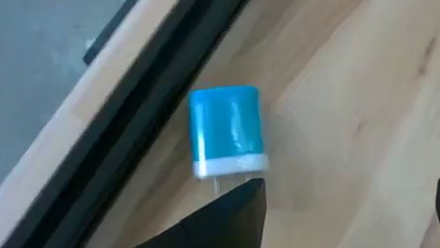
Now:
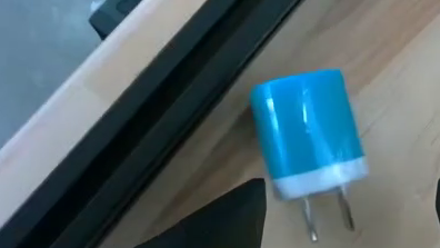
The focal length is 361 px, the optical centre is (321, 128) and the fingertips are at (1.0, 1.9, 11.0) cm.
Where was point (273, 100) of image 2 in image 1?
[201, 106]
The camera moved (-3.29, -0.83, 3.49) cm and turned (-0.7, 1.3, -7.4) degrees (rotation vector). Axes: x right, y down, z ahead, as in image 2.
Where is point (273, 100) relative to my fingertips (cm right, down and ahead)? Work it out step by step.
Match in image 1: (201, 106)
Lens distortion: small
Corrected for the turn = (201, 106) rotated by (0.7, -1.3, 7.4) degrees = (196, 85)
Shift in x = 196 − 273 = -77 px
Pixels from centre = 196 − 321 = -125 px
Depth = (focal length × move right − pixels from centre × move ahead) ÷ shift = (361 × (-3.29) − (-125) × 3.49) ÷ (-77) = (-1187.69 − (-436.25)) ÷ (-77) = -751.44 ÷ (-77) = 9.8 cm
Right of the camera = (x − centre x) × depth ÷ focal length = (273 − 321) × 9.8 ÷ 361 = -1.3 cm
Down from the camera = (y − centre y) × depth ÷ focal length = (100 − 128) × 9.8 ÷ 361 = -0.8 cm
Offset = (right, down, depth) − fingertips = (-1.3, -0.8, 9.8) − (1.0, 1.9, 11.0) = (-2.3, -2.7, -1.2) cm
If I closed now, would that point be between the fingertips? no
